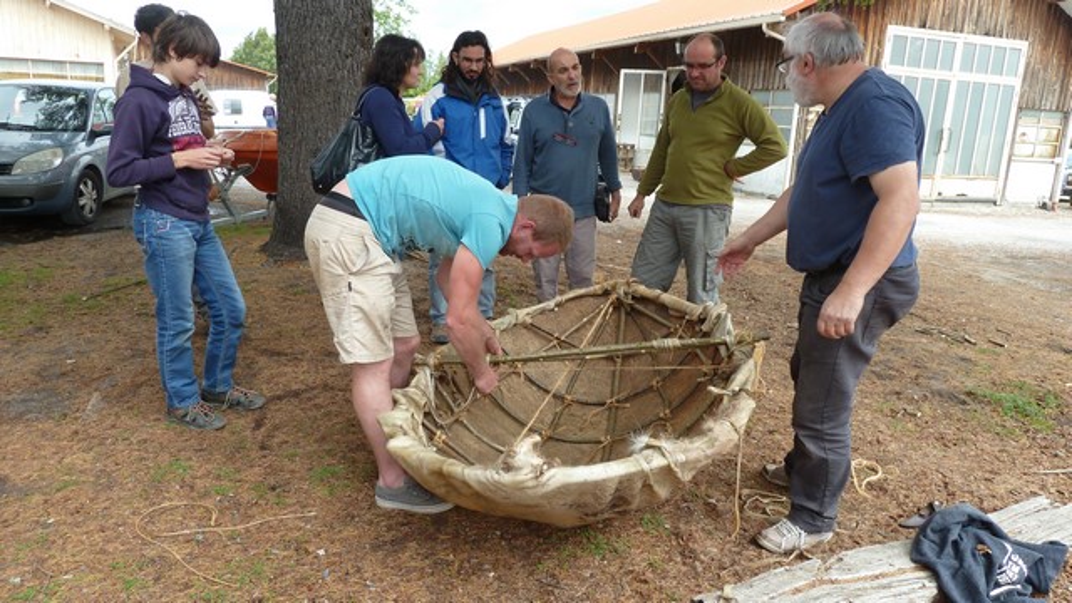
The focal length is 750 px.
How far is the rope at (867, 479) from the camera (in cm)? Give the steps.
Edges: (868, 460), (868, 498)
True size ≈ 17.1 cm
Size in pixels = 498 - 460 = 38 px
Depth = focal length * true size / size in pixels = 750 * 17.1 / 38 = 337.5 cm
